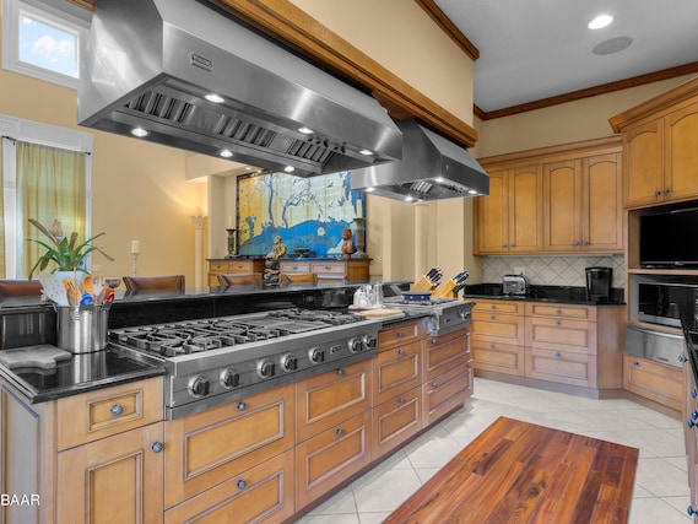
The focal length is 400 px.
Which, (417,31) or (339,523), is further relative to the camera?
(417,31)

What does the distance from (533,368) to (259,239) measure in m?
5.02

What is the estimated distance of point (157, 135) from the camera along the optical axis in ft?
5.82

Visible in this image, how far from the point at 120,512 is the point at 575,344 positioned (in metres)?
3.95

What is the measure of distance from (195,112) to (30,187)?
6199 mm

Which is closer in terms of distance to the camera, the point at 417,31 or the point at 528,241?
the point at 417,31

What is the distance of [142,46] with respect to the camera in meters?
1.28

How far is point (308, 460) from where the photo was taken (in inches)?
72.7

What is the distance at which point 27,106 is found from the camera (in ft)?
19.6

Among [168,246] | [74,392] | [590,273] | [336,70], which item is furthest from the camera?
[168,246]

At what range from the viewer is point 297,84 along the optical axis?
1.65 m

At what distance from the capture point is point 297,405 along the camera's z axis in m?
1.78

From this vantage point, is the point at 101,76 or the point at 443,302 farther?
the point at 443,302

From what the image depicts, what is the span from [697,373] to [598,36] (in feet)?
10.6

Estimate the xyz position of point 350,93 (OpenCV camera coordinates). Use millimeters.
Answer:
(4, -884, 2108)

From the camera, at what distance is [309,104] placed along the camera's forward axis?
172cm

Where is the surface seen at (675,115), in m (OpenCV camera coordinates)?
(2.65, -1.19, 3.37)

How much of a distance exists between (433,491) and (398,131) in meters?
2.00

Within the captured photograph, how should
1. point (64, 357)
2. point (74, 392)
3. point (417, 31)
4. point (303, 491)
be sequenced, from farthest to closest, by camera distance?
point (417, 31)
point (303, 491)
point (64, 357)
point (74, 392)

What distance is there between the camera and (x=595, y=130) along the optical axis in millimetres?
4489

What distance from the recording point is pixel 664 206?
12.0ft

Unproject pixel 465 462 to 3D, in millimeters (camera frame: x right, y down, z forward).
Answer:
(735, 1268, 2573)

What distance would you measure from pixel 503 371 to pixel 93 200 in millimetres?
7018
